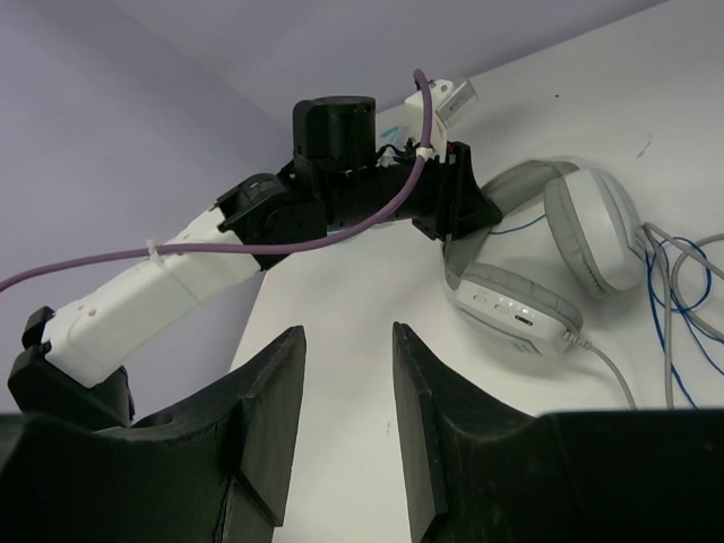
Q1. Could you work out the distance between the headphones located at <569, 259> and pixel <515, 438>? Report lengths in inches.
A1. Around 13.6 inches.

Q2. What distance separates pixel <636, 59> from the camera? Report lengths in inches.
A2. Around 18.4 inches.

Q3. Is the headphones located at <569, 259> farther from the camera than pixel <612, 76>?
A3. Nope.

Q4. How far back from the lens is pixel <566, 328>? Report lengths in inches.
A4. Around 13.7 inches.

Q5. Is distance camera to pixel <324, 214> smaller than 30 inches?
A5. Yep.

Q6. How far off is pixel <672, 151> from pixel <566, 328>? Report lengths in inches.
A6. Around 8.1 inches.

